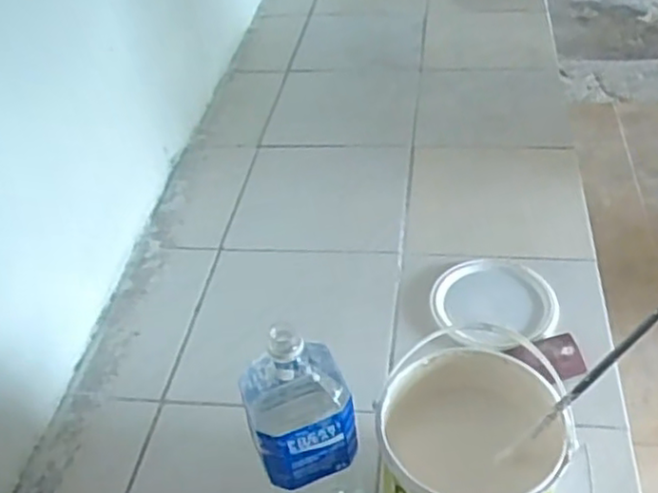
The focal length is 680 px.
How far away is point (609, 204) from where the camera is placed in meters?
1.66

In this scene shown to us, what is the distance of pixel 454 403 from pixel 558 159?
26.07 inches

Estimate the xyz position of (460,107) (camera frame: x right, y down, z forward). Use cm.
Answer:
(26.5, -27.9, 136.8)

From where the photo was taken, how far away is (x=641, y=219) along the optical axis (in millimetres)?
1599

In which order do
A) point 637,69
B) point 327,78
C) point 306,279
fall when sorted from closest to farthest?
point 306,279, point 327,78, point 637,69

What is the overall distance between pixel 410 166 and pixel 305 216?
0.23 meters

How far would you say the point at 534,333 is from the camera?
0.92 m

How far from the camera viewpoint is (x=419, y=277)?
42.24 inches

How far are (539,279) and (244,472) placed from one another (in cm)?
50.3

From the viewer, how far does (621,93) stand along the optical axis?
2050 mm

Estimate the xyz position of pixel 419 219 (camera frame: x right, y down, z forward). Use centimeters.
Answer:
(14.9, -4.4, 111.9)

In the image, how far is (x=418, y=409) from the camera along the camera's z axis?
2.452 ft

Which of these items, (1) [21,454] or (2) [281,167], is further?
(2) [281,167]

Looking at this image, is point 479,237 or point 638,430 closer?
point 479,237

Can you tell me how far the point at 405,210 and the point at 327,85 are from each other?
0.49 meters

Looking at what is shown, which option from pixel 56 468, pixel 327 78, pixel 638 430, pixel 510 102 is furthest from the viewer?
pixel 327 78

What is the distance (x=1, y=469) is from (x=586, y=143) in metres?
1.63

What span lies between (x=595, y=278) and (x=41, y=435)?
32.18 inches

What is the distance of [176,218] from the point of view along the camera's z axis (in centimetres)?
121.9

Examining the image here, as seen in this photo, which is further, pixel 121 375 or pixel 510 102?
pixel 510 102

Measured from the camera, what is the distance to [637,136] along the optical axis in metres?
1.84

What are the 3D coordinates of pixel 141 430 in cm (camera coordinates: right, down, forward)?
(-24.3, 23.9, 89.3)

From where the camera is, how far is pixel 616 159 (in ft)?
5.91
